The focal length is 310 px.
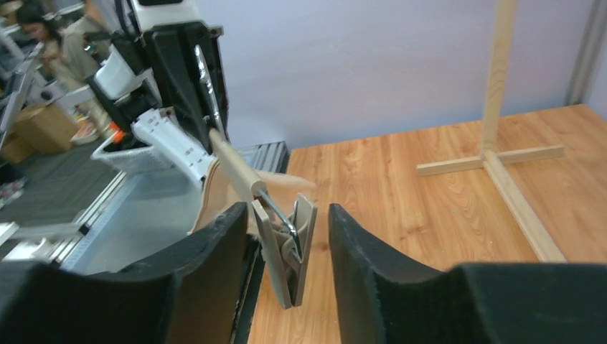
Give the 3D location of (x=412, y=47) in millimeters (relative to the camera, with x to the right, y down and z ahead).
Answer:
(248, -283, 695)

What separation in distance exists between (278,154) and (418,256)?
47.8cm

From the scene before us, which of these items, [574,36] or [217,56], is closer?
[217,56]

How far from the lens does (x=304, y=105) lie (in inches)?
32.45

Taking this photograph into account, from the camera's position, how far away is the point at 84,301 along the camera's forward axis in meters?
0.04

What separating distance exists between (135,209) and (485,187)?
0.86 meters

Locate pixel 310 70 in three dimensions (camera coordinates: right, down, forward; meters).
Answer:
(0.017, -0.250, 0.760)

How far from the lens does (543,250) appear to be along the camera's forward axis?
448mm

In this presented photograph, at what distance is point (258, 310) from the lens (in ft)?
1.72

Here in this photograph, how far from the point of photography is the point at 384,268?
72 millimetres

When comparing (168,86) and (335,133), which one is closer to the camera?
(168,86)

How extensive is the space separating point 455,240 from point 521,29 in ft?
1.58

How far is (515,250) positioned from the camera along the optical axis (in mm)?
483

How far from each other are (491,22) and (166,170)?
94.6 cm

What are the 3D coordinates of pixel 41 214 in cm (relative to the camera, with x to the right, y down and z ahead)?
(-229.5, 37.1, 266.0)

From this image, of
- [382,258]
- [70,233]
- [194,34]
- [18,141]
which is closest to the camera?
[382,258]

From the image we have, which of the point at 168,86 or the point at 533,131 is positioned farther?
the point at 533,131

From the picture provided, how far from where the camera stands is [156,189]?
90.6 cm

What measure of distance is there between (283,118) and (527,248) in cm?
61.6

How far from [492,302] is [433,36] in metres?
0.76

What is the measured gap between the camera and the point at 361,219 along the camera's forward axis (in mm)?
615

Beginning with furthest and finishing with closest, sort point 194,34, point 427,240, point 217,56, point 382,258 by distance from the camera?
point 427,240
point 217,56
point 194,34
point 382,258

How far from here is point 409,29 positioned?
2.208 ft
